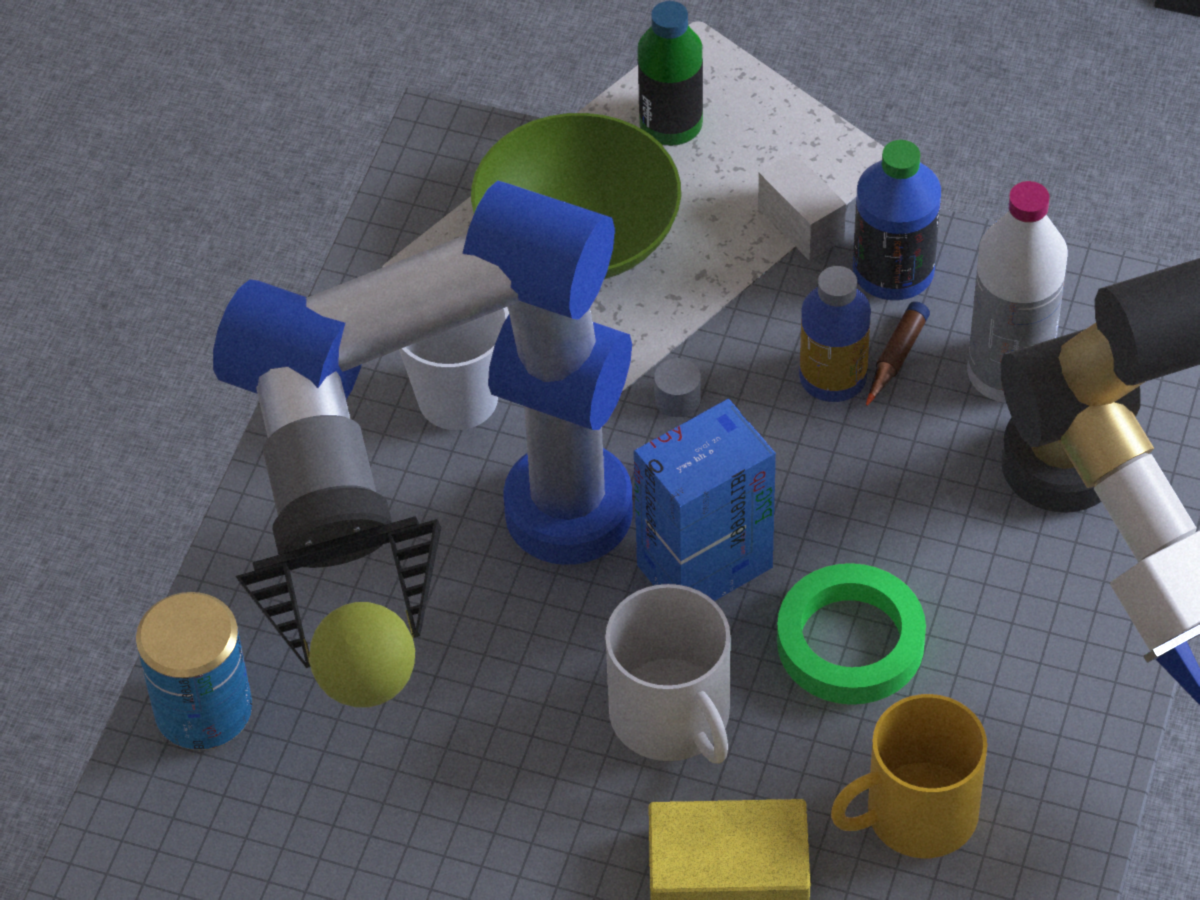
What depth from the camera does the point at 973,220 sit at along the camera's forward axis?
2.883 m

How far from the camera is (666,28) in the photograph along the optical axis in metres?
2.838

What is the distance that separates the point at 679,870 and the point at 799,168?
0.658m

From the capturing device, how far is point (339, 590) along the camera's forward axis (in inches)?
105.60

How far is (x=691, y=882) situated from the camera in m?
2.479

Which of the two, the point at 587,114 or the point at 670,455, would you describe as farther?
the point at 587,114

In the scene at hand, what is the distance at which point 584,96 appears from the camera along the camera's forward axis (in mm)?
4166

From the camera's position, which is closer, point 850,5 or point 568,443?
point 568,443

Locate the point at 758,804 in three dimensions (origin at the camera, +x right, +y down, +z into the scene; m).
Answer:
(0.115, 0.256, 2.515)

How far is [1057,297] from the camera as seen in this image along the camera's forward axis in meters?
2.684

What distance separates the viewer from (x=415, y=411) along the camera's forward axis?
2.782 m

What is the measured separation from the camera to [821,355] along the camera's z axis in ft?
8.961

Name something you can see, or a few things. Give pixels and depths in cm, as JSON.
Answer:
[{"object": "marker", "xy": [898, 347], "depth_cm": 278.4}, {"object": "cylinder", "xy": [677, 387], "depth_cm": 275.2}]

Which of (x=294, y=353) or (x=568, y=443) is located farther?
(x=568, y=443)

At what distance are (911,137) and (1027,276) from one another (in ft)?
4.881

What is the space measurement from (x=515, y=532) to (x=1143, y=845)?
1.113 m

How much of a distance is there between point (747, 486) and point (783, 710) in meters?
0.175

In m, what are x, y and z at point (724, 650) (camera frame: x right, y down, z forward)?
(0.090, 0.145, 2.522)
